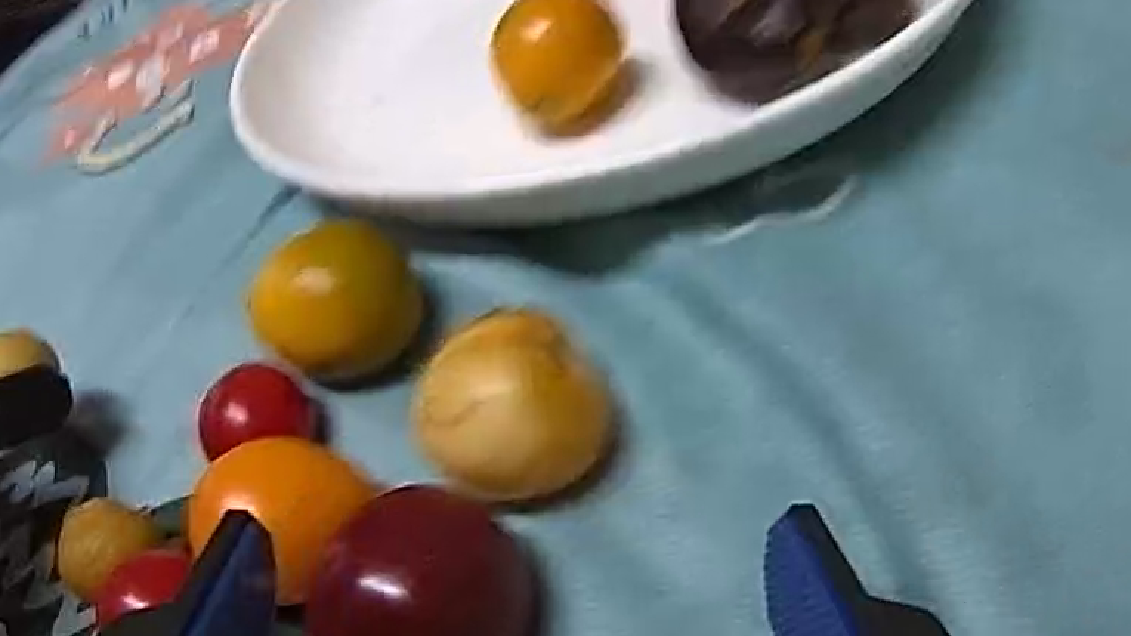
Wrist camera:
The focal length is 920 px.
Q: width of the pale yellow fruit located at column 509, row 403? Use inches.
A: 1.4 inches, roughly.
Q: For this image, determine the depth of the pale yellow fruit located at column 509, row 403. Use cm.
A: That's 16.5 centimeters.
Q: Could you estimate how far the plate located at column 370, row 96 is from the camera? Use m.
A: Maybe 0.311 meters.
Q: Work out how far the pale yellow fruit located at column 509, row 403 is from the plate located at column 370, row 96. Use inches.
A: 7.0 inches
